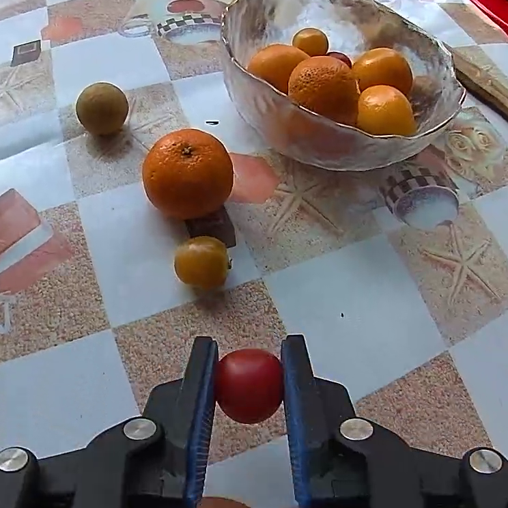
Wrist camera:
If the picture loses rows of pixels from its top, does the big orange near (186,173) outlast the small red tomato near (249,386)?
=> no
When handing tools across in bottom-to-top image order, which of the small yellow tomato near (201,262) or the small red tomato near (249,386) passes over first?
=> the small red tomato
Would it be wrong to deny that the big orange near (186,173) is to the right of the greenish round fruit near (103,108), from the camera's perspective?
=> yes
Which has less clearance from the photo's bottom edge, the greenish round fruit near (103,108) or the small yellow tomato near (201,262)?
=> the small yellow tomato
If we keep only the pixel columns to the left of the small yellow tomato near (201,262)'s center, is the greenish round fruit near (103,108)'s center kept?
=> yes
